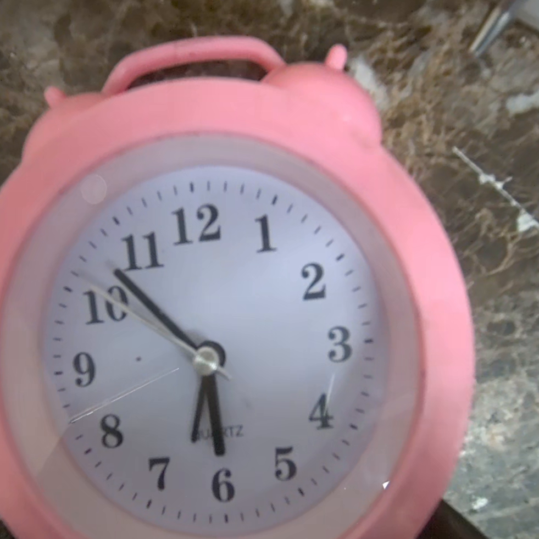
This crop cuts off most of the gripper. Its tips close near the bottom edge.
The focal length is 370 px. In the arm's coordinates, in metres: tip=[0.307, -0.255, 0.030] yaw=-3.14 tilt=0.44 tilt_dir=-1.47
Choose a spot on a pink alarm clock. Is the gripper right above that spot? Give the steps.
Pink alarm clock: at (213, 362)
Where the gripper would land: (233, 517)
Error right in the picture ≈ -0.003 m
Error up in the picture ≈ 0.039 m
Picture right, in the arm's axes = (cos(yaw), sin(yaw)) = (cos(-3.14), sin(-3.14)) = (-1.000, -0.002)
Picture up, in the arm's axes = (-sin(yaw), cos(yaw)) = (0.002, -1.000)
Move = error right × picture right + error up × picture up = -0.003 × (-1.000, -0.002) + 0.039 × (0.002, -1.000) = (0.003, -0.039) m
Target = tip + move = (0.307, -0.255) + (0.003, -0.039) = (0.310, -0.294) m
Length of the move = √(0.003² + (-0.039)²) = 0.039 m
Lined up (within 0.02 m)? 0.039 ≥ 0.02, so no
